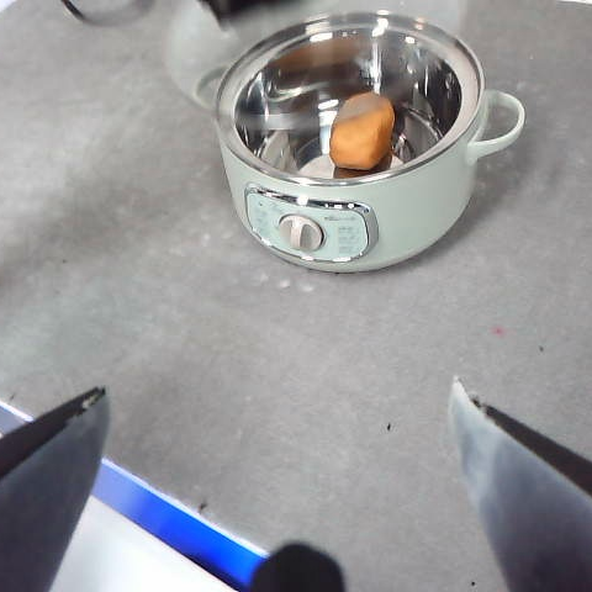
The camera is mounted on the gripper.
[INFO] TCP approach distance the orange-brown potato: 42 centimeters
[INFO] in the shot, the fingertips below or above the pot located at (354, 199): below
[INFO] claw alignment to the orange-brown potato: 7 centimeters right, 3 centimeters up
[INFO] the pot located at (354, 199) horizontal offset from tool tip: 5 centimeters right
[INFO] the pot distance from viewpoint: 44 centimeters
